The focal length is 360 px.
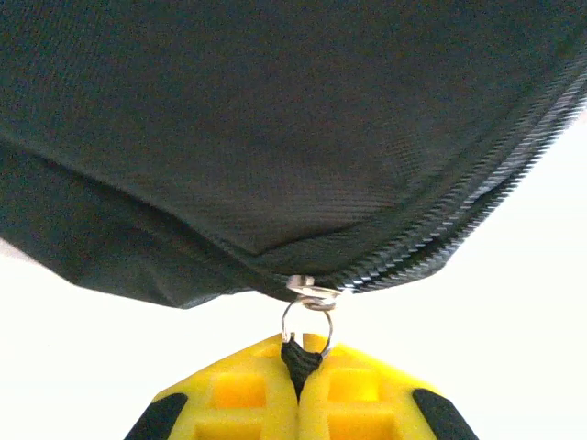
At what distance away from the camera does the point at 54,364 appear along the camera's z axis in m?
0.128

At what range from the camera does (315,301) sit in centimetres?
7.7

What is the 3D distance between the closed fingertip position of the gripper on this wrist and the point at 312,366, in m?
0.022

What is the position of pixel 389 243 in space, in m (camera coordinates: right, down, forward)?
(0.019, 0.005, 0.072)

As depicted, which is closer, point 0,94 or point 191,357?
point 0,94

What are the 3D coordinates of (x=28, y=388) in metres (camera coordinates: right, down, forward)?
(-0.094, 0.060, 0.127)

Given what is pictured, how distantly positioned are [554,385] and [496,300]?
0.173 feet

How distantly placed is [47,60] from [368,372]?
115mm

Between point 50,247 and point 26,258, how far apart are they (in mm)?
12

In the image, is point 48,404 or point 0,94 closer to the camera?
point 0,94

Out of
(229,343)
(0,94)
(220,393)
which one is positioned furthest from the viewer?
(229,343)

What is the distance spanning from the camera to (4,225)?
121mm

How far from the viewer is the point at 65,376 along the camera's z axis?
12.9 cm

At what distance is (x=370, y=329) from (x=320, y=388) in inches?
3.67

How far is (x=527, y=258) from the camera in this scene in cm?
16.9

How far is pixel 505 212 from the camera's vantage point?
6.60 inches

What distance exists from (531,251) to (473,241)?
0.105ft

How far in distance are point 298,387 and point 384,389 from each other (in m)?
0.016

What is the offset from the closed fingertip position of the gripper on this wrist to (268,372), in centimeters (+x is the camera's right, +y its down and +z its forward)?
(-0.7, -0.5, -2.2)

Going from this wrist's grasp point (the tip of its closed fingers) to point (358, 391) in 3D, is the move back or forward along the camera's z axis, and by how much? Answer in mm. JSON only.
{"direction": "back", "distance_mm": 21}

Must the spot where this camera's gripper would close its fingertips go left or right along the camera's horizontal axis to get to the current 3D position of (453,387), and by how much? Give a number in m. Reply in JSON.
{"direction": "right", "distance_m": 0.070}

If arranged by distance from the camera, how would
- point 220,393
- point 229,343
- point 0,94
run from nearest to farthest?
1. point 220,393
2. point 0,94
3. point 229,343

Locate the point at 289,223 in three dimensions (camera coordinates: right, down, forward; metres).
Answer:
(-0.001, 0.001, 0.076)

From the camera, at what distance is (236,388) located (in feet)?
0.236

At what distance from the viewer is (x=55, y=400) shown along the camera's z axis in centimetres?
12.8

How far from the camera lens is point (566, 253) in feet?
0.570

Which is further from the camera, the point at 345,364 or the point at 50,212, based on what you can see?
the point at 50,212
